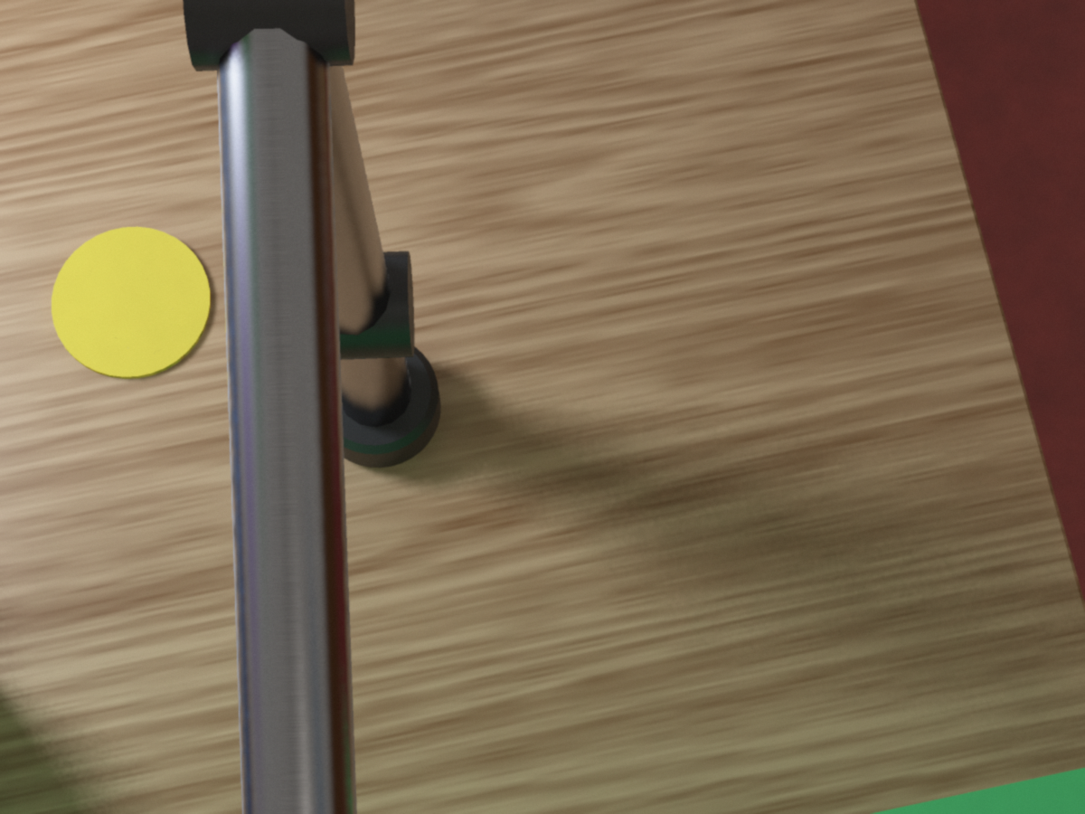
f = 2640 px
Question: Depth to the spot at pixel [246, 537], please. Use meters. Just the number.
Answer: 0.93

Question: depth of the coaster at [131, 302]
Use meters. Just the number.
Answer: 1.50

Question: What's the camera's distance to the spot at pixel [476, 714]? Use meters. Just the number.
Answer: 1.43

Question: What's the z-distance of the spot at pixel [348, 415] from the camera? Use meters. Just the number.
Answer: 1.44

